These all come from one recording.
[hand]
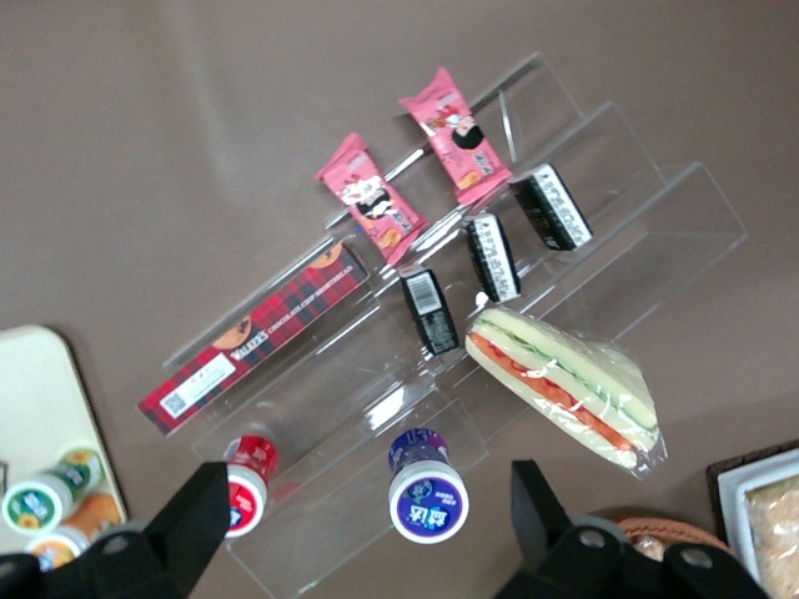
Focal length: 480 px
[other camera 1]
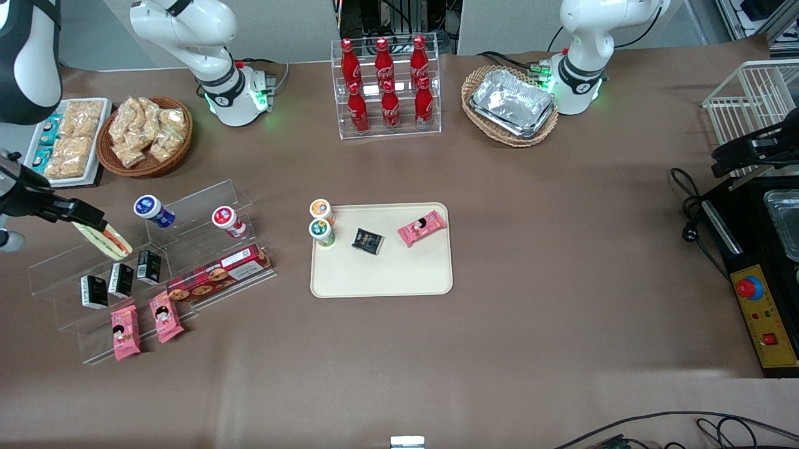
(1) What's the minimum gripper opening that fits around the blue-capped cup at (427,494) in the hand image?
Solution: about 2.0 inches
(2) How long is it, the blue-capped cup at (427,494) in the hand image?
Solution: about 3.6 inches
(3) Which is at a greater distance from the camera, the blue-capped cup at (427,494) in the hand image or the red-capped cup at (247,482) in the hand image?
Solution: the red-capped cup
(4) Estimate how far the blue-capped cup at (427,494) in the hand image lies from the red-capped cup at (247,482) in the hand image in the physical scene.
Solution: about 6.0 inches
